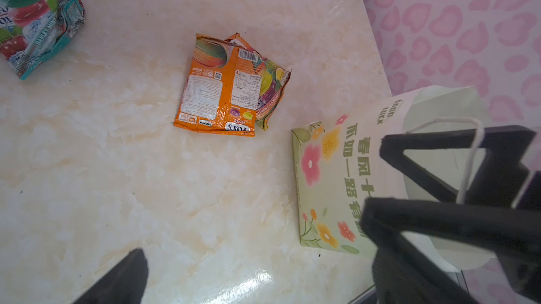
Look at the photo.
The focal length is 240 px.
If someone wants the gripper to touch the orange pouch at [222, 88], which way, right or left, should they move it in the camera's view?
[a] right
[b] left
[b]
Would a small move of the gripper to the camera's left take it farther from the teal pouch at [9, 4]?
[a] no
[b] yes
[a]
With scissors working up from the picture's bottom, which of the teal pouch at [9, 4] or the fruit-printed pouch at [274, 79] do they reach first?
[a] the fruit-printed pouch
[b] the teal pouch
[a]
